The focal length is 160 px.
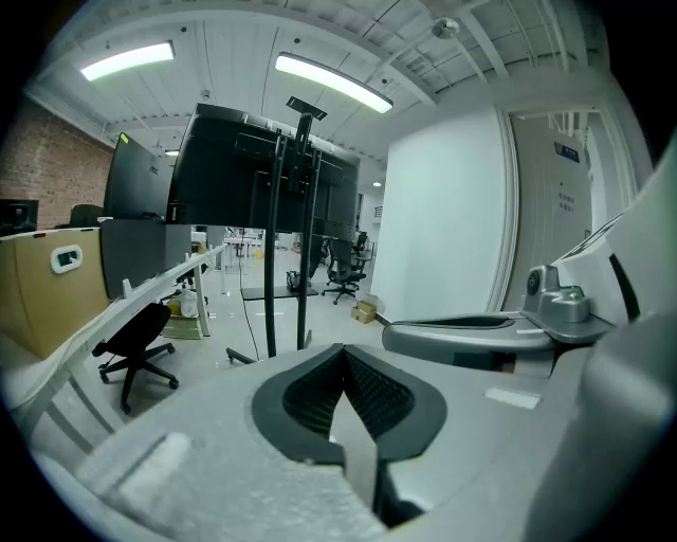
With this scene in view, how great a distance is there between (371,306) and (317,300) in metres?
0.887

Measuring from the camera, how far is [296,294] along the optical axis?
939 millimetres

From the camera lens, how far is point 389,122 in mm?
1670

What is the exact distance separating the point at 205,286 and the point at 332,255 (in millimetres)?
2131

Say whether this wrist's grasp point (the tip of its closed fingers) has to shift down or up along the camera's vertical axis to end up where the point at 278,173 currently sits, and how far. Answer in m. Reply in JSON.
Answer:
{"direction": "up", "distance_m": 0.512}

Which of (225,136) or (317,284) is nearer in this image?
(225,136)

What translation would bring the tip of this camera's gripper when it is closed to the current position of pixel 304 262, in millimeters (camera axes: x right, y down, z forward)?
(-204, -85, 763)

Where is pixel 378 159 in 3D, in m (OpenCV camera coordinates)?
(0.754, -2.113, 2.719)

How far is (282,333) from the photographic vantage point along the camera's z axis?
1451 millimetres

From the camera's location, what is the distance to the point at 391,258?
5.919 ft

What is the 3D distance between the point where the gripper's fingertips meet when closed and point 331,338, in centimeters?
153.9

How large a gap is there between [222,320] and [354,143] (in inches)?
128.56

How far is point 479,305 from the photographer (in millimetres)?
964

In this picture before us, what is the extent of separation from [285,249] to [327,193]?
358.5 cm

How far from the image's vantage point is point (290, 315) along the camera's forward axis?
183.6 cm

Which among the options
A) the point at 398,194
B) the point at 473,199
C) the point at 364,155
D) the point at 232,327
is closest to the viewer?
the point at 473,199

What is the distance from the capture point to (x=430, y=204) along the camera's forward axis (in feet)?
4.451

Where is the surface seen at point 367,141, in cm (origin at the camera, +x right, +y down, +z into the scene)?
(46.3, -207.9, 220.5)

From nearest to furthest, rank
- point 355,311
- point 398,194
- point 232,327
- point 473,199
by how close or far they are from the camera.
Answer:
point 473,199 → point 232,327 → point 398,194 → point 355,311

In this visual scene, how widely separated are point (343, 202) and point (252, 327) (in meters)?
1.441

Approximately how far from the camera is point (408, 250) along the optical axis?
5.228 feet

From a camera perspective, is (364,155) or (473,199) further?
(364,155)

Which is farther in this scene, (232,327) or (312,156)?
(232,327)

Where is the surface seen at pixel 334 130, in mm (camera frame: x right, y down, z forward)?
(-75, -2228, 2127)

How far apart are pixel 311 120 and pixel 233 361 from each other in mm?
1701

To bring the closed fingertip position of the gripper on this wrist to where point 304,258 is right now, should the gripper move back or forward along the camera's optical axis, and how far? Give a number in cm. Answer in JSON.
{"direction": "forward", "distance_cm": 76.0}

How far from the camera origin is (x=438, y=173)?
4.073ft
